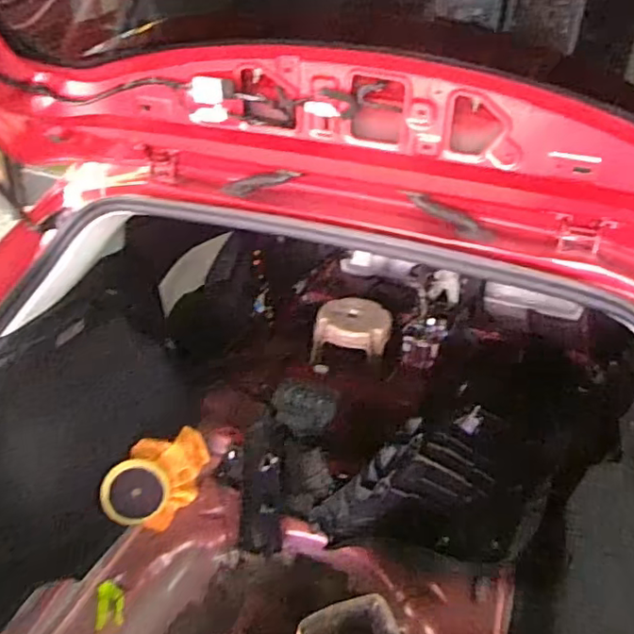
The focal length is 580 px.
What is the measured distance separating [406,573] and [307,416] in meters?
0.779

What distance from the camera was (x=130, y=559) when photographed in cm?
136.2

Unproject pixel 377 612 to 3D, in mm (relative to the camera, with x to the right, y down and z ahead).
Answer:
(112, 544, 1075)

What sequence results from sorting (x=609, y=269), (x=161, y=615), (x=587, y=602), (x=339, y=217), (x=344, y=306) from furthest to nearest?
(x=344, y=306) > (x=161, y=615) > (x=587, y=602) > (x=339, y=217) > (x=609, y=269)

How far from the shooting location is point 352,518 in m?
1.406

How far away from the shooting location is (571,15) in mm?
703

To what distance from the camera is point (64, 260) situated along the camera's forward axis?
113.3 cm

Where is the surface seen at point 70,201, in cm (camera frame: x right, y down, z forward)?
(-48.7, -22.9, 115.0)

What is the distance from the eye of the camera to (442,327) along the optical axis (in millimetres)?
2520

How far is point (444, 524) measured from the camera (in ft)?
4.519

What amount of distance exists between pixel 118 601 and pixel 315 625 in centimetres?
52.4

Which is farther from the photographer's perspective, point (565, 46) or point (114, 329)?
point (114, 329)

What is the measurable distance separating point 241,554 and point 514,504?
0.697m

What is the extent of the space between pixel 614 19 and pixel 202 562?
1.336 m

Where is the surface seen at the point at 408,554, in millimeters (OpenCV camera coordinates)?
(216, 556, 1365)

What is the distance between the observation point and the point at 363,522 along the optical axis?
55.12 inches

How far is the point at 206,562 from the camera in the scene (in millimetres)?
1388

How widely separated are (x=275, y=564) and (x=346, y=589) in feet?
0.569

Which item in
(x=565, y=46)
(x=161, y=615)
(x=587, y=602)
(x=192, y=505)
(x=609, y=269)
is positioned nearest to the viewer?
(x=565, y=46)

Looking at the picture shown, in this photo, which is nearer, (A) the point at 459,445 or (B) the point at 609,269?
(B) the point at 609,269

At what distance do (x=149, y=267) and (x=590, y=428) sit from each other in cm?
160.7

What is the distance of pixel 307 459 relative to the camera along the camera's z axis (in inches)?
59.43
